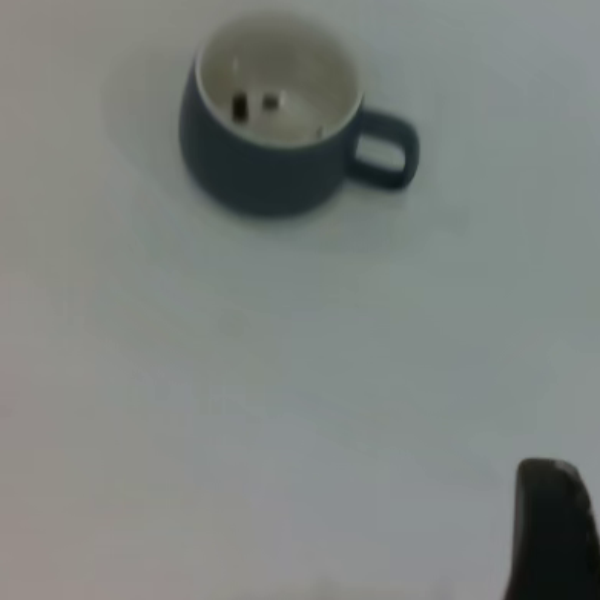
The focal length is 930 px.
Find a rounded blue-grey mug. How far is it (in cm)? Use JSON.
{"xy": [275, 117], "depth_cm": 51.0}
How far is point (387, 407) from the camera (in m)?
0.487
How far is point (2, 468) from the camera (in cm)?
43.8
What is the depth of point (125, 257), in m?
0.488
